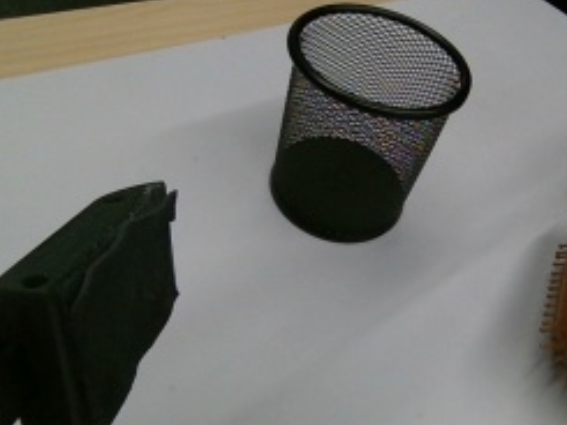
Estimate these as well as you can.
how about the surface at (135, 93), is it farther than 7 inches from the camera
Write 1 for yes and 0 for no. 1
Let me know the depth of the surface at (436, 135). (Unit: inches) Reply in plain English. The surface at (436, 135) sits about 9.4 inches away.
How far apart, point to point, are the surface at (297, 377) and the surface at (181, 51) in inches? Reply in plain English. Straight line: 10.1 inches.
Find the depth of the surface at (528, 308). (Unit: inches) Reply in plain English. About 10.8 inches.
